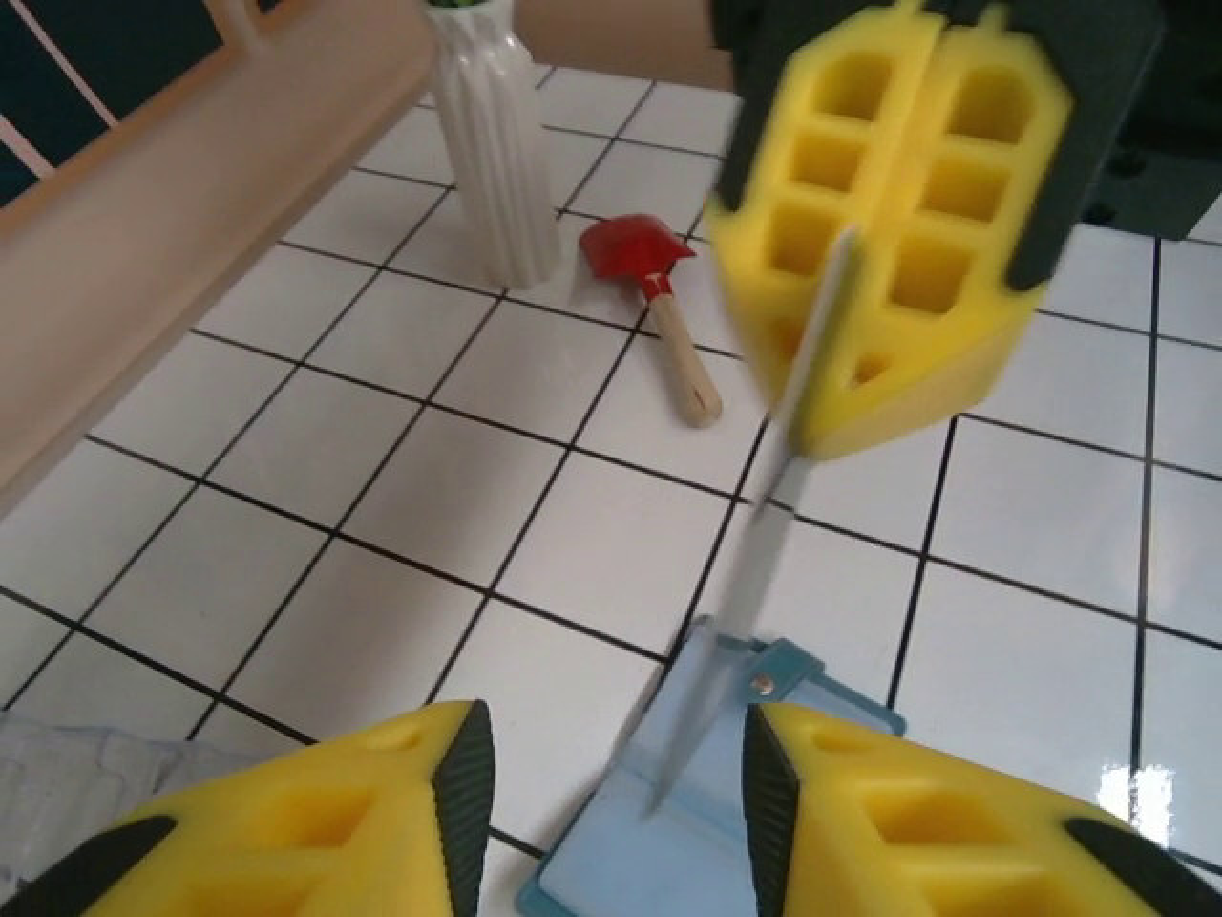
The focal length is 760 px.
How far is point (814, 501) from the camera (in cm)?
40.7
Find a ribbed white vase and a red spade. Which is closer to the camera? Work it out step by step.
Ribbed white vase: at (487, 144), depth ≈ 43.0 cm
Red spade: at (650, 258), depth ≈ 49.3 cm
Depths: 43.0 < 49.3
Closer to the camera: ribbed white vase
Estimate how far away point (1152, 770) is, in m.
0.317
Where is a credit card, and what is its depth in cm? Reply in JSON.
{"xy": [793, 440], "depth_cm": 11.7}
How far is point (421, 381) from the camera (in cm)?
48.1
